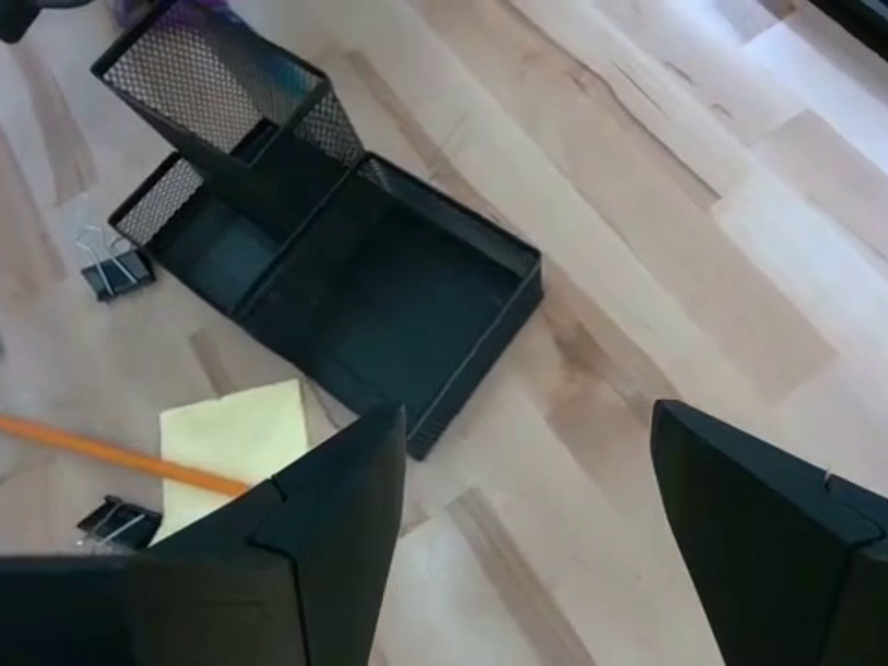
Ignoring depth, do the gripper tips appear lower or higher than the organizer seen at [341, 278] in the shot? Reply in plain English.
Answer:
In the shot, the gripper tips appear lower than the organizer seen at [341, 278].
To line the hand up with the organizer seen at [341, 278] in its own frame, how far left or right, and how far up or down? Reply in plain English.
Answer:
The alignment correction needed for the organizer seen at [341, 278] in the gripper's frame is 0.088 metres left and 0.033 metres down.
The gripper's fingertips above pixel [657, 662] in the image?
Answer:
Yes.
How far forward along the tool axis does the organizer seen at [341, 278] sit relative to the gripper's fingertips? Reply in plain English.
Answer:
Depth-wise, along the approach, the organizer seen at [341, 278] lies in front of the fingers by 0.218 metres.
